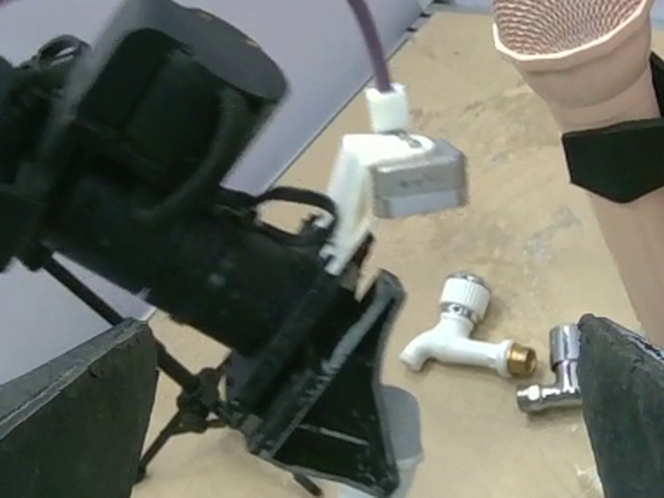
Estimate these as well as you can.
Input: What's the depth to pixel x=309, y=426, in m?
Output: Approximately 0.344m
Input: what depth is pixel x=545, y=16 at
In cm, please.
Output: Approximately 21.3cm
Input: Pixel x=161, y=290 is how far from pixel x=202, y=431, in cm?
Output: Approximately 31.7cm
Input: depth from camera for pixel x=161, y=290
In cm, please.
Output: Approximately 32.3cm
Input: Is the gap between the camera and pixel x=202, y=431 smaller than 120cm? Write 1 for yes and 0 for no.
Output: 1
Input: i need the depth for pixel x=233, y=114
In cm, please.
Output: Approximately 27.9cm
